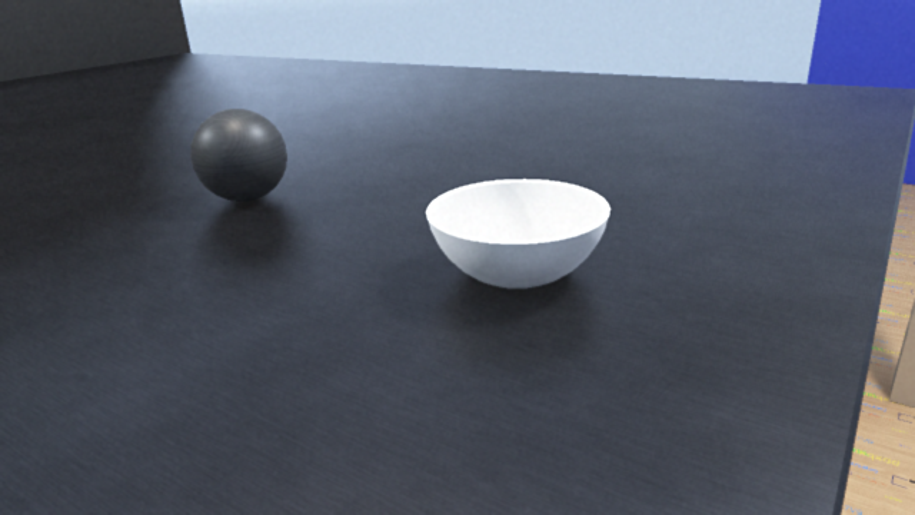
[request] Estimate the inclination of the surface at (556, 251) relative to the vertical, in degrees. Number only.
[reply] 15
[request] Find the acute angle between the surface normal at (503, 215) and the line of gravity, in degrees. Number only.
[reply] 60
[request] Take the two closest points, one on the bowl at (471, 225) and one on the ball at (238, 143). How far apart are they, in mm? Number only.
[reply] 134
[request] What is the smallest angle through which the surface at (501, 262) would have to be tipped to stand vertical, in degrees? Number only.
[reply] 22
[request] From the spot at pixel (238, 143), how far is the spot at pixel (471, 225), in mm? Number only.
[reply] 155
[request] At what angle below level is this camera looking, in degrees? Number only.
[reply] 24
